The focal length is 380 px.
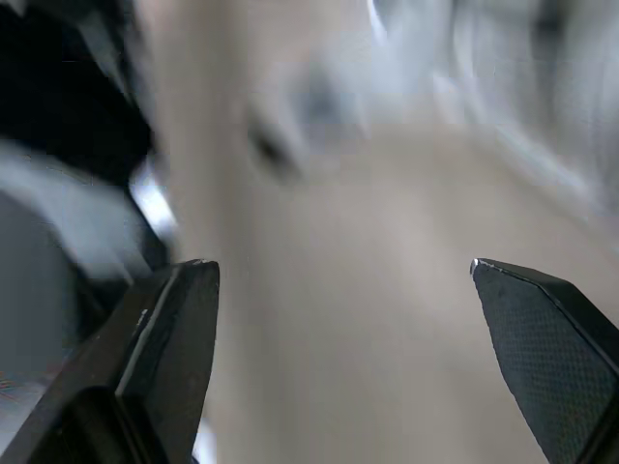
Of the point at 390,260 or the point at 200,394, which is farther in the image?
the point at 390,260

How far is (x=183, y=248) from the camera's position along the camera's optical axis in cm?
19.0

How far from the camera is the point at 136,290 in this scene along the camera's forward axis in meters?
0.072

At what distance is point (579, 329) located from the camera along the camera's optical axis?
0.064 metres

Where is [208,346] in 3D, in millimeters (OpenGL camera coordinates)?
(-23, -25, -85)

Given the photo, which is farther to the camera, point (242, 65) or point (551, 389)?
point (242, 65)

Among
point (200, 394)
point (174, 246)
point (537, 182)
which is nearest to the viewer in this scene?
point (200, 394)

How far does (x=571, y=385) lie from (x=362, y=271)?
8.7 centimetres

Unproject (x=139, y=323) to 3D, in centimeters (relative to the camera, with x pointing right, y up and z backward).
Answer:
(-2.8, -1.5, -6.3)

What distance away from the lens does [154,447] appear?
6.0 cm

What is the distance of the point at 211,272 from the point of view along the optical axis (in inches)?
3.58

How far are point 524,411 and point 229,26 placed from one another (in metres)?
0.221

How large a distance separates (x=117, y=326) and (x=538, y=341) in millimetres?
79

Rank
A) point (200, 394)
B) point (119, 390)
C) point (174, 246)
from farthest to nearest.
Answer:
1. point (174, 246)
2. point (200, 394)
3. point (119, 390)

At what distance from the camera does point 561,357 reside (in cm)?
6.7

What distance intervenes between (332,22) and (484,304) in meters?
0.147

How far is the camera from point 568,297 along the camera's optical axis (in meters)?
0.070

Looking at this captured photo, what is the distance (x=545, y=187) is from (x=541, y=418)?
0.268ft

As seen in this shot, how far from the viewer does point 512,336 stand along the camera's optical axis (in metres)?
0.084

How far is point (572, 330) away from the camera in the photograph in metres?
0.065

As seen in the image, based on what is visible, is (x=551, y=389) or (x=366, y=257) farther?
(x=366, y=257)

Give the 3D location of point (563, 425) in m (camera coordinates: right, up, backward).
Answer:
(0.045, -0.034, -0.066)

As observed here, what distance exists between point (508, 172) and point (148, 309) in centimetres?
12.3
